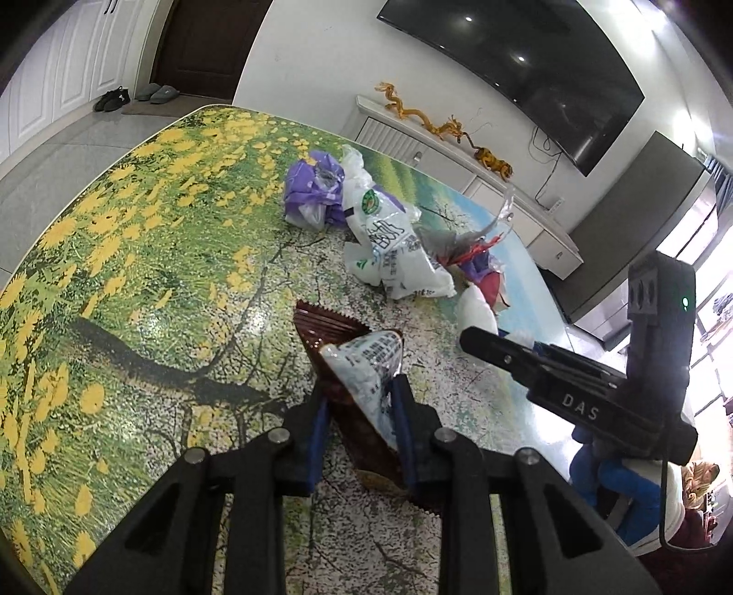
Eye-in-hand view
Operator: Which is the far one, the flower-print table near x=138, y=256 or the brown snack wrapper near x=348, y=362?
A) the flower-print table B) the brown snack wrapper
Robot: A
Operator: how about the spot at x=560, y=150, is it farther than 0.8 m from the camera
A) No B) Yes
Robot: B
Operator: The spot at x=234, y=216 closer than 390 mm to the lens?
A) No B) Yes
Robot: B
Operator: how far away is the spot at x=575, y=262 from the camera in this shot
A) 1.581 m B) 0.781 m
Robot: A
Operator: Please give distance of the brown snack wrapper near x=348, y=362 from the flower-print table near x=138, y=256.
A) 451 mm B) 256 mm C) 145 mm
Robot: C
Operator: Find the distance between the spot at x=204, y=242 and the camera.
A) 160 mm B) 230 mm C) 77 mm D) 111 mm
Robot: A
